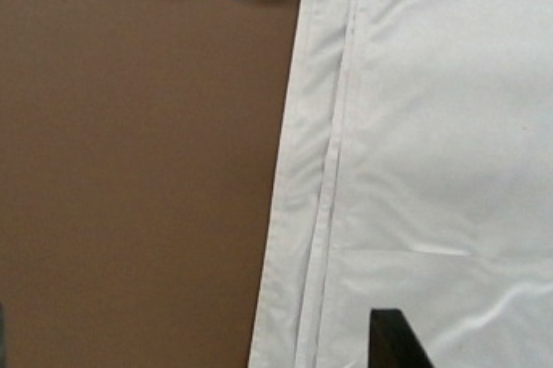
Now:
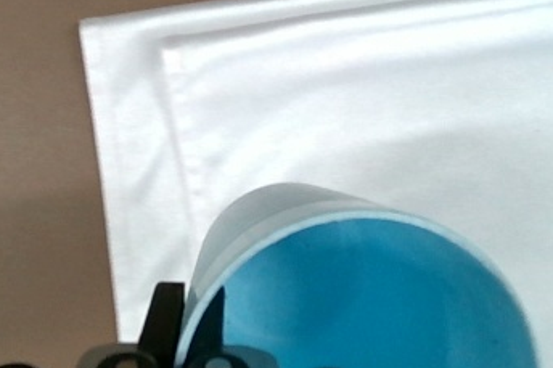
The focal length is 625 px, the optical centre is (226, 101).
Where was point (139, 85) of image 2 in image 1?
out of view
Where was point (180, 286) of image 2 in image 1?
on the gripper
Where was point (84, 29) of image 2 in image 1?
out of view
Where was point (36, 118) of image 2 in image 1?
out of view
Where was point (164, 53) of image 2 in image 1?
out of view
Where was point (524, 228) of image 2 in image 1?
out of view
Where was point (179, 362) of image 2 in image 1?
on the gripper
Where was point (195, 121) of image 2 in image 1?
out of view
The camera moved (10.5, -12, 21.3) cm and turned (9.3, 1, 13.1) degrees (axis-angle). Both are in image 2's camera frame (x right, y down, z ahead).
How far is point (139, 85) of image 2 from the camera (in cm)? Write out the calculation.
Match in image 1: out of view, so can't triangulate
Estimated depth ≈ 33.4 cm
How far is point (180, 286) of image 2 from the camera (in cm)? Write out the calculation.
Match in image 1: it moves with the camera, so can't triangulate
Estimated depth ≈ 15.9 cm
